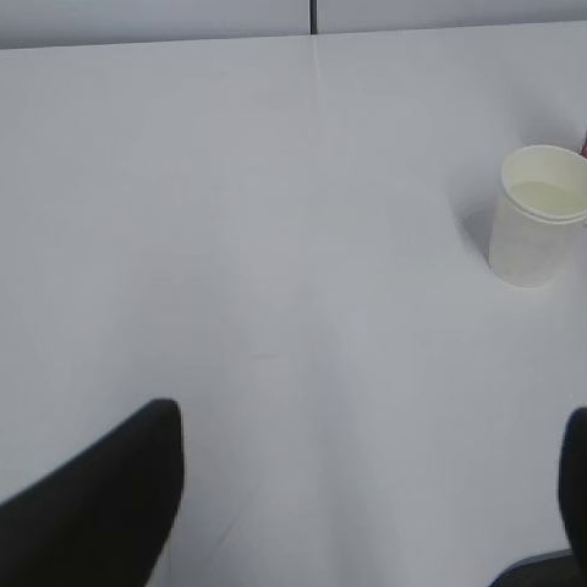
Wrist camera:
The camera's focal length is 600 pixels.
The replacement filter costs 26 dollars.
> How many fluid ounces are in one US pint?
16 fluid ounces
> Give me the longest visible dimension of the cup at column 538, row 219. Use meters.
Approximately 0.105 meters.
> Before I do anything, I need to know how wide the cup at column 538, row 219 is. Use meters.
Approximately 0.059 meters.
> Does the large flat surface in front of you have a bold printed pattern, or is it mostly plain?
It is mostly plain, with only a few faint marks and soft shadows.
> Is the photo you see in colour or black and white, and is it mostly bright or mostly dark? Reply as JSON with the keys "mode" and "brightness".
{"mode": "colour", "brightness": "mostly bright"}
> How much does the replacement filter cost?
26 dollars
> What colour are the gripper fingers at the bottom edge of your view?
The gripper fingers are black.
